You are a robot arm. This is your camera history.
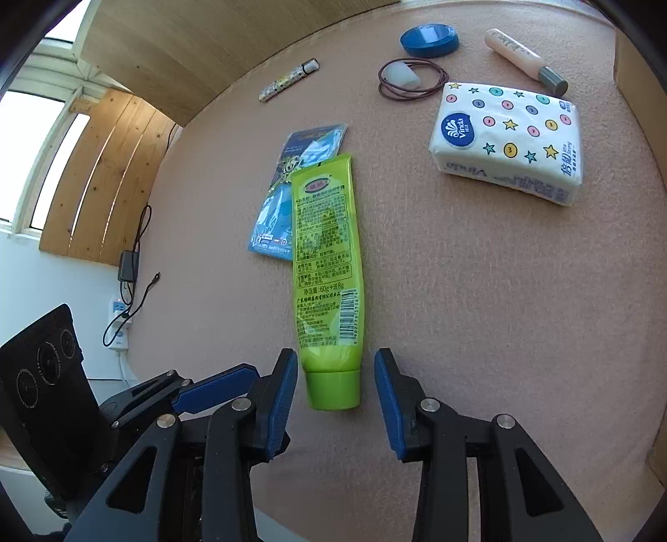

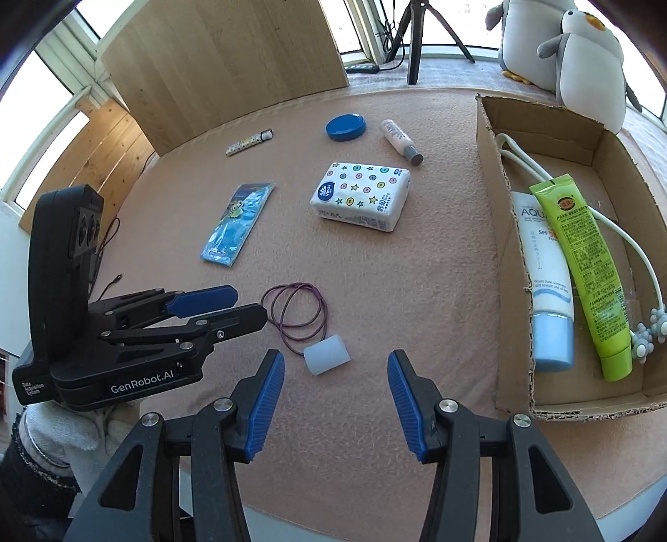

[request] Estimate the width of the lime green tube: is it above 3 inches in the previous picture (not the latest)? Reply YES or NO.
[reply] NO
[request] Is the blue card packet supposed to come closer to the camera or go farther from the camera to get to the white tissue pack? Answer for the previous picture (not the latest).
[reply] closer
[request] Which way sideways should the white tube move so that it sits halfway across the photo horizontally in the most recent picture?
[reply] left
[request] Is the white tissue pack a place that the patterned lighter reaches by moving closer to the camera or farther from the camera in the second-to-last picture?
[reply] closer
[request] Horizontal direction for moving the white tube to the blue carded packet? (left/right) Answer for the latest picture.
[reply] left
